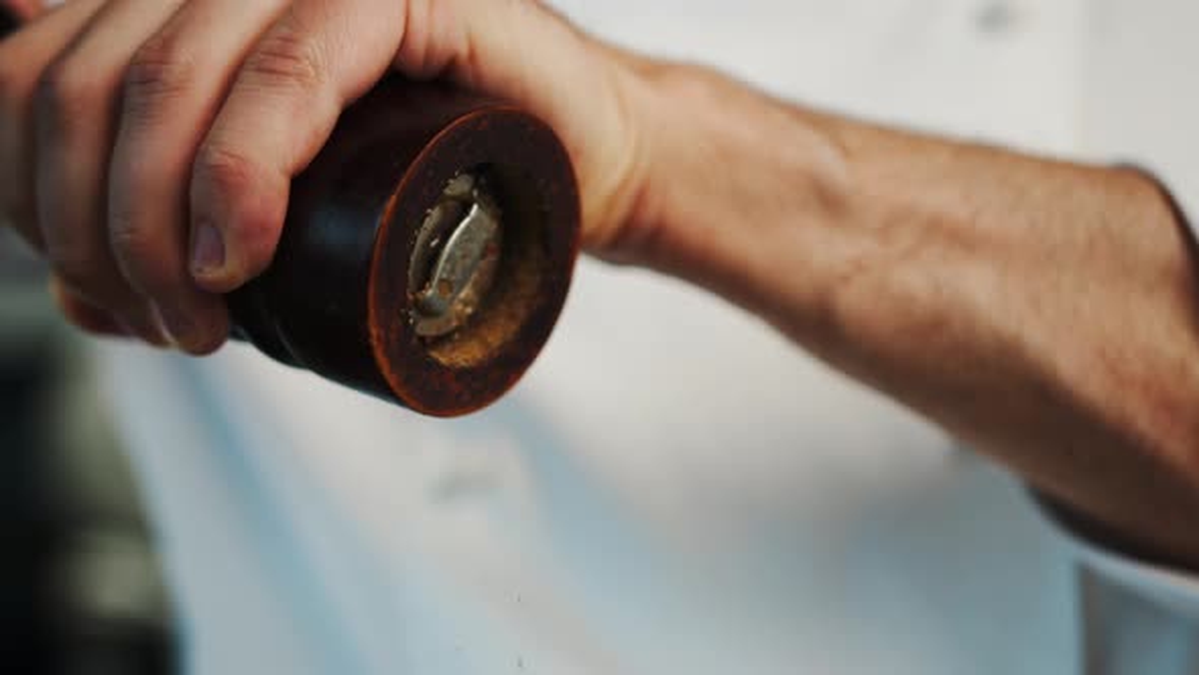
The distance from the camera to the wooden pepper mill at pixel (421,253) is 34.5 cm.
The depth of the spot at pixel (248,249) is 35.2 cm.
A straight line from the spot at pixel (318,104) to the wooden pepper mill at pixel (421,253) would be 4.1 cm long.
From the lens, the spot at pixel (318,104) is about 36.2 cm away.
